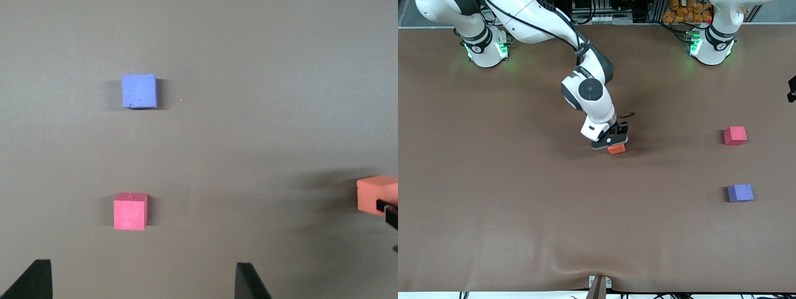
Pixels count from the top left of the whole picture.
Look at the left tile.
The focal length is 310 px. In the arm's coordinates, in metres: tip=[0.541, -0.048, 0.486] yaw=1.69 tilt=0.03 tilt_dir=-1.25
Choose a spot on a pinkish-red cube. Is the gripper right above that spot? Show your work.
Pinkish-red cube: pixel (131, 210)
Going straight down, the gripper lands at: (167, 169)
Offset right in the picture ≈ -0.070 m
Offset up in the picture ≈ -0.073 m
Picture right, in the arm's axes = (cos(yaw), sin(yaw)) = (cos(1.69), sin(1.69)) = (-0.119, 0.993)
Picture up, in the arm's axes = (-sin(yaw), cos(yaw)) = (-0.993, -0.119)
Move = offset right · picture right + offset up · picture up = -0.070 · (-0.119, 0.993) + (-0.073) · (-0.993, -0.119) = (0.081, -0.061) m
Goal = tip + move = (0.541, -0.048) + (0.081, -0.061) = (0.622, -0.109) m
Distance to move = √(0.081² + (-0.061)²) = 0.101 m
Lined up (within 0.02 m)? 0.101 ≥ 0.02, so no
